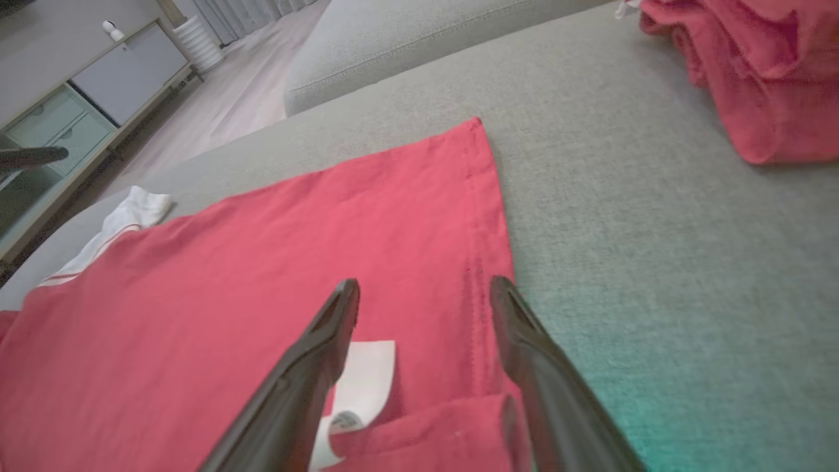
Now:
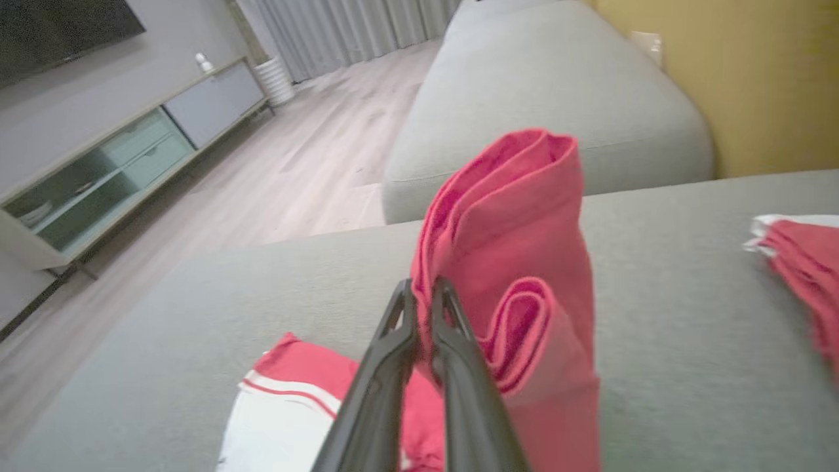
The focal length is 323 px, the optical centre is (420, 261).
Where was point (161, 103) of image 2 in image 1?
[68, 79]
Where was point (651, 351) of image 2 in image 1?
[503, 140]
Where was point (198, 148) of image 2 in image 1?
[120, 125]
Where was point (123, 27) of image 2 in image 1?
[15, 2]
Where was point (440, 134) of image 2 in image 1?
[338, 31]
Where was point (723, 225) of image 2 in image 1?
[605, 19]
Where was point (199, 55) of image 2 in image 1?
[106, 23]
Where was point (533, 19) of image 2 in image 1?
out of view
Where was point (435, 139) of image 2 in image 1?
[332, 38]
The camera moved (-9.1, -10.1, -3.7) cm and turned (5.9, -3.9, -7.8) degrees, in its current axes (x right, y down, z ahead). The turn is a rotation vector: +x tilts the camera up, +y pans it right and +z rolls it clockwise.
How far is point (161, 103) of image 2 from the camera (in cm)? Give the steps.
In image 1: (68, 79)
Lens distortion: too large to triangulate
Depth by eye ≈ 191.2 cm
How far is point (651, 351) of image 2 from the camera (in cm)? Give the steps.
In image 1: (503, 140)
Lens distortion: small
With the camera's turn undone = (503, 140) rotated by (-5.9, 3.9, 7.8) degrees = (537, 188)
Disparity in y = 188 − 351 = -163 px
Pixels from centre = 188 − 261 = -73 px
Depth = (focal length × move down − pixels from centre × move ahead) ÷ disparity = (323 × (-10.1) − (-73) × (-3.7)) ÷ (-163) = (-3262.3 − 270.1) ÷ (-163) = -3532.4 ÷ (-163) = 21.7 cm
